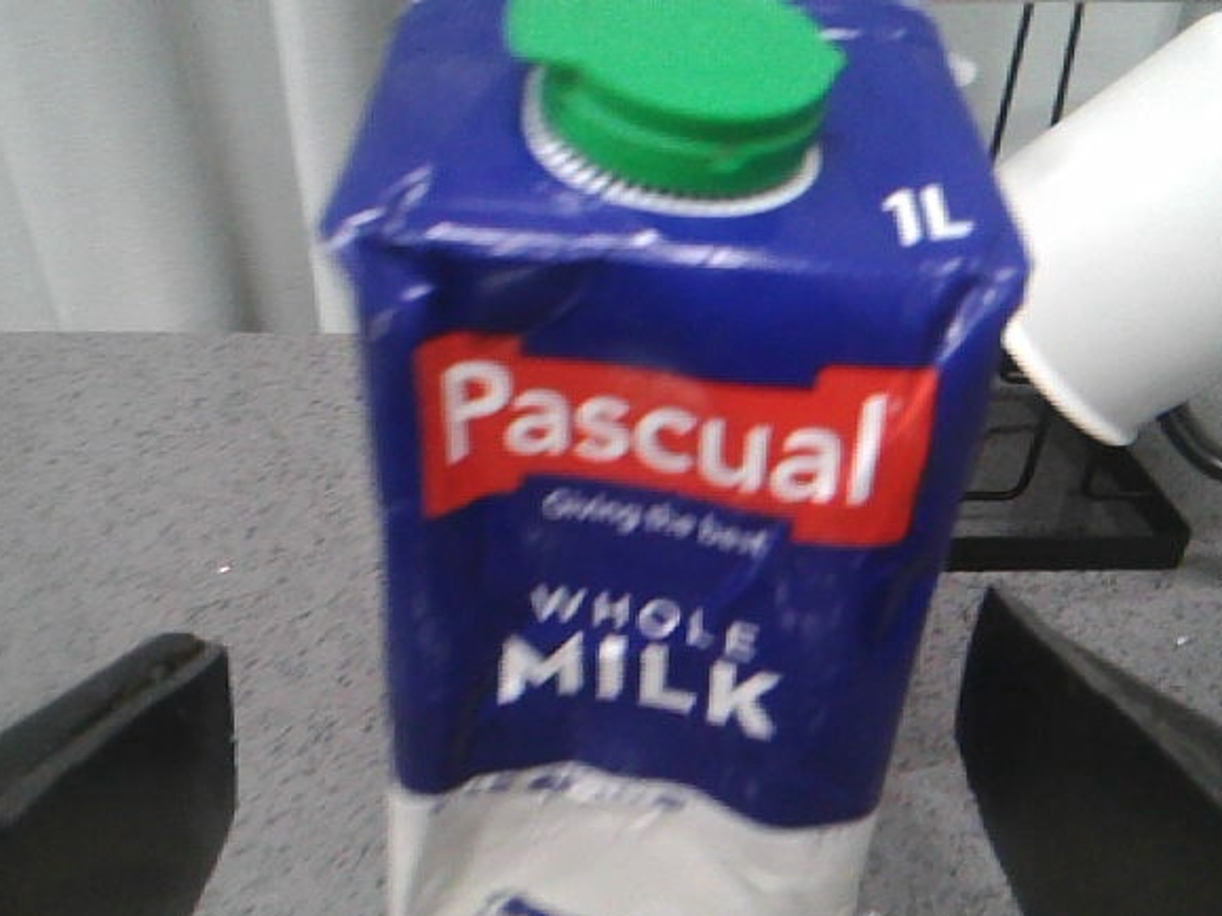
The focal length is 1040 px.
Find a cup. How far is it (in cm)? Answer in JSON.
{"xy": [1140, 199], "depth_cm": 26.9}
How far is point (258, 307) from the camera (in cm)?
50.2
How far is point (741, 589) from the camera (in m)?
0.121
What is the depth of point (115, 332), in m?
0.485
